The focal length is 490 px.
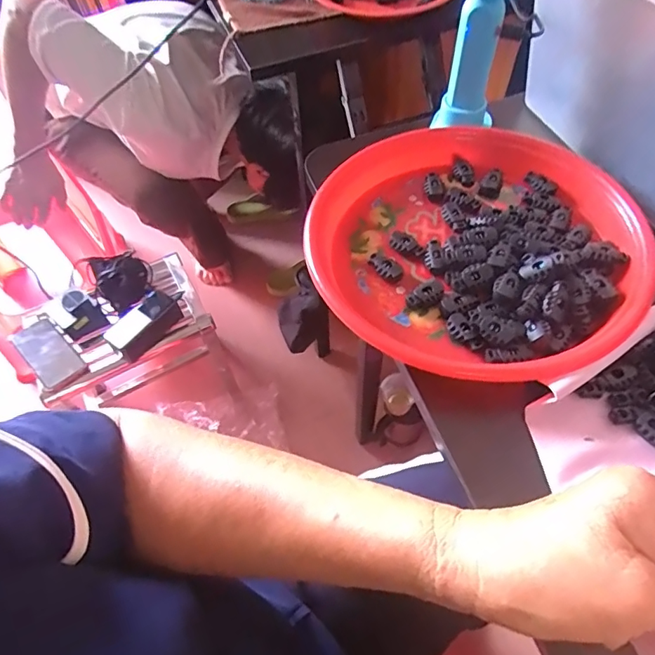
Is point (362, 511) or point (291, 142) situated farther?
point (291, 142)

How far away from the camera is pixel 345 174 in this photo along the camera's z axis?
1.314ft

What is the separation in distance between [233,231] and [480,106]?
1129 mm

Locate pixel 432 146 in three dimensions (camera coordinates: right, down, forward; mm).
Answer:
(91, -158, 426)

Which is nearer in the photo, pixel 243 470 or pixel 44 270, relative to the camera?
pixel 243 470

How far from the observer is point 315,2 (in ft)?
1.979

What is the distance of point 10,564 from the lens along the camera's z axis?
189mm

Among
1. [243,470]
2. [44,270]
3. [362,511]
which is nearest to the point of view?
[362,511]

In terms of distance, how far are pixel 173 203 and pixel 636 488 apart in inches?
44.19

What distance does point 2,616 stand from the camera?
17.6 centimetres

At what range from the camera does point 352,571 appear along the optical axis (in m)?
0.248

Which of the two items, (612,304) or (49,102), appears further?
(49,102)

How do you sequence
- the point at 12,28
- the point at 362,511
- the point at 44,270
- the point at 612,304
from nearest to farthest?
the point at 362,511 < the point at 612,304 < the point at 12,28 < the point at 44,270

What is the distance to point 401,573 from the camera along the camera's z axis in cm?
23.2

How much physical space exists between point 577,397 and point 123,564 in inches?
10.99

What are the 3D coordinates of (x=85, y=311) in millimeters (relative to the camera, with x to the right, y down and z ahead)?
(-436, -29, 870)

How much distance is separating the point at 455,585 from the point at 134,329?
742mm

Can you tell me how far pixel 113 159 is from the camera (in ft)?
3.250

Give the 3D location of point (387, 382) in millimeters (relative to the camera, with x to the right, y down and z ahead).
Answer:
(111, 102, 901)

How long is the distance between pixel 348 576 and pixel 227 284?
1.175m

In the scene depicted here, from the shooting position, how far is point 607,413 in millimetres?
298

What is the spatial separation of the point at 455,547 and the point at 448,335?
5.82 inches

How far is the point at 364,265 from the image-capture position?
37.3 centimetres
